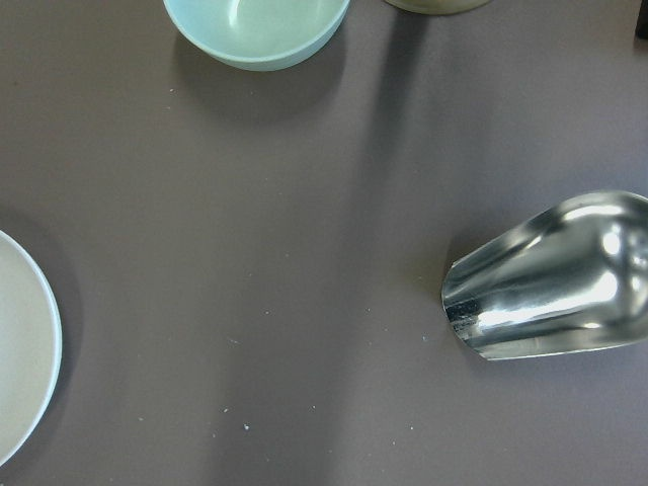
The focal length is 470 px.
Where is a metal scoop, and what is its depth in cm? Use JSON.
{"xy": [553, 278], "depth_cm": 32.2}
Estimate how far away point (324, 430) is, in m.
0.338
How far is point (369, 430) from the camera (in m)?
0.336
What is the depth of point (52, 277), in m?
0.365
